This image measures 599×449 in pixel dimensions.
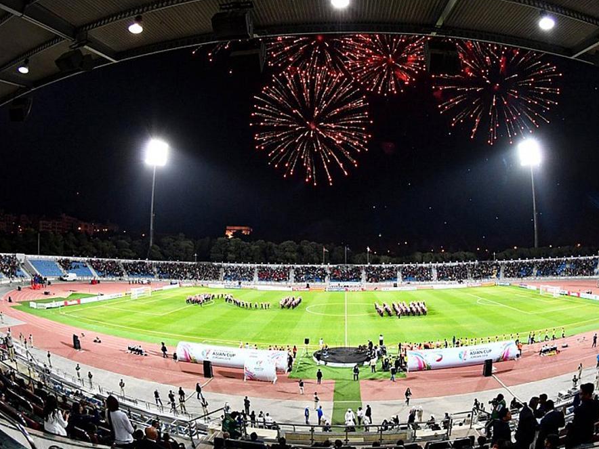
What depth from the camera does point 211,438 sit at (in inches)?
594

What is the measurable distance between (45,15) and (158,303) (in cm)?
4570

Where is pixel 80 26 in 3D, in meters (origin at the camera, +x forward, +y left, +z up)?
(9.95, 4.91, 4.51)

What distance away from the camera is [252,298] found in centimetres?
5562

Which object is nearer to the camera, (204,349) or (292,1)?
(292,1)

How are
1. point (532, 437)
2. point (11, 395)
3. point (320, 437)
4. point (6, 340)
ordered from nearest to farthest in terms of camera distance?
point (532, 437) → point (11, 395) → point (320, 437) → point (6, 340)

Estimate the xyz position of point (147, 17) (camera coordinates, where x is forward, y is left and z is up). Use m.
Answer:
(9.49, 3.30, 4.57)

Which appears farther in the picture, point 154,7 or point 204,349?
point 204,349

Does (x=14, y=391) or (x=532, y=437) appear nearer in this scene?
(x=532, y=437)

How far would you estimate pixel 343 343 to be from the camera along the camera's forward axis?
31366 mm

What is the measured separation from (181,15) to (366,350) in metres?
23.8

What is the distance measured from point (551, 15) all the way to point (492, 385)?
2004 centimetres

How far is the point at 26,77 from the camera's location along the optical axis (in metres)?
13.2

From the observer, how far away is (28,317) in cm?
4058

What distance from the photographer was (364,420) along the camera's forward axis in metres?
17.7

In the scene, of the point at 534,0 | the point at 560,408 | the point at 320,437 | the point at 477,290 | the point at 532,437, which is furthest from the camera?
the point at 477,290

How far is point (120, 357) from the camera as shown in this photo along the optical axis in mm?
29283

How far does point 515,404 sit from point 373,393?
8.61 metres

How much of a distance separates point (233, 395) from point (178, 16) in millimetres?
19021

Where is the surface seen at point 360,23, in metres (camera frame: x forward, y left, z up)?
(9.09, -1.39, 4.48)

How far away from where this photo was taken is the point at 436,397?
2118 centimetres

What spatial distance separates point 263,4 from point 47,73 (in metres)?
7.76

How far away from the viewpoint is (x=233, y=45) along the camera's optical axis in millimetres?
9630
